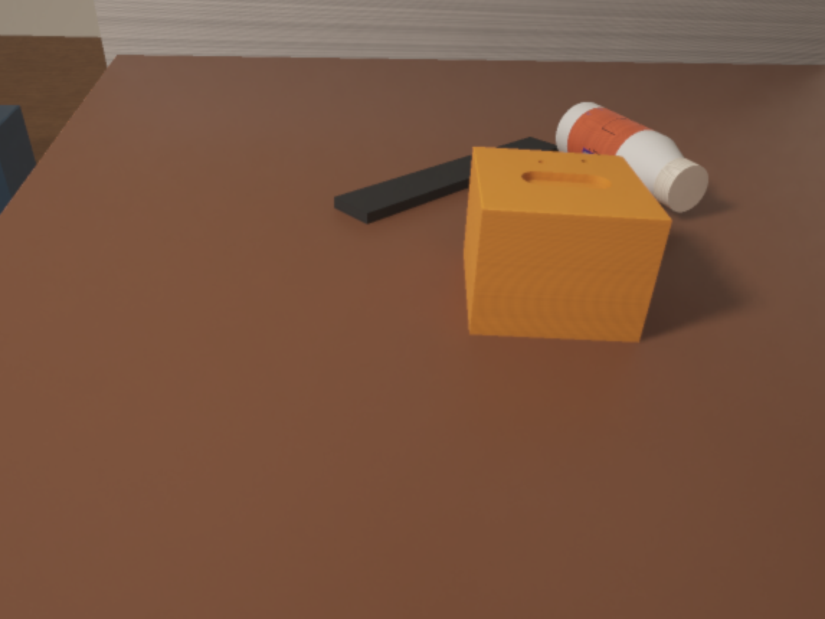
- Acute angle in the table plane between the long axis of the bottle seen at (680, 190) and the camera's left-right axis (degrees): 70
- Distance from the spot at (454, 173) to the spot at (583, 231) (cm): 18.1
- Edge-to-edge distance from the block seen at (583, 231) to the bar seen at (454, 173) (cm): 5.8
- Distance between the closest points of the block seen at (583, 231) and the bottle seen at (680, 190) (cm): 6.9
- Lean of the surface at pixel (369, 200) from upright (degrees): 90
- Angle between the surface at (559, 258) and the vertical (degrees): 0
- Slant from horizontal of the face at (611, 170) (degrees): 0
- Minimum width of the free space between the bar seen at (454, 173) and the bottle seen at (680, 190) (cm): 0.7
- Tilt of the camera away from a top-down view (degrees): 57
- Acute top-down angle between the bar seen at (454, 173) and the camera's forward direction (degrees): 44
